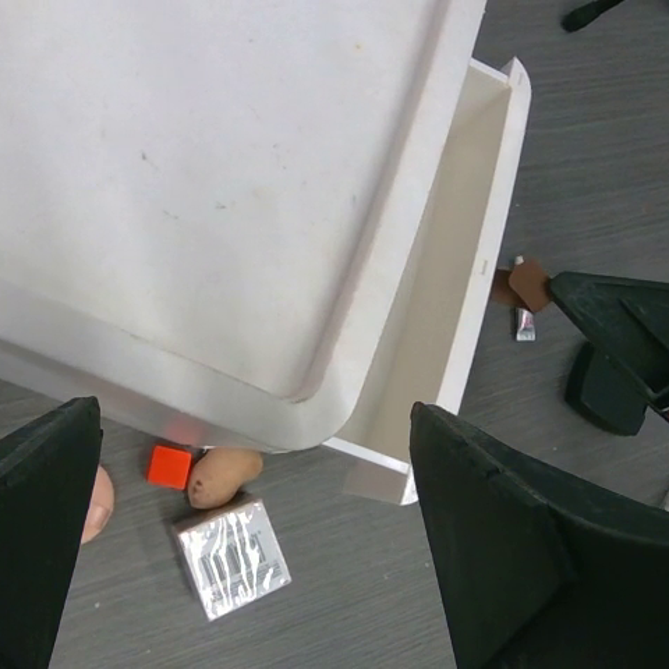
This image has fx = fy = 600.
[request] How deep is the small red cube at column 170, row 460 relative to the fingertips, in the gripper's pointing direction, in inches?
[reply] The small red cube at column 170, row 460: 4.3 inches.
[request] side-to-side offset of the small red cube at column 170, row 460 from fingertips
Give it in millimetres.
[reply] Should be 57 millimetres to the left.
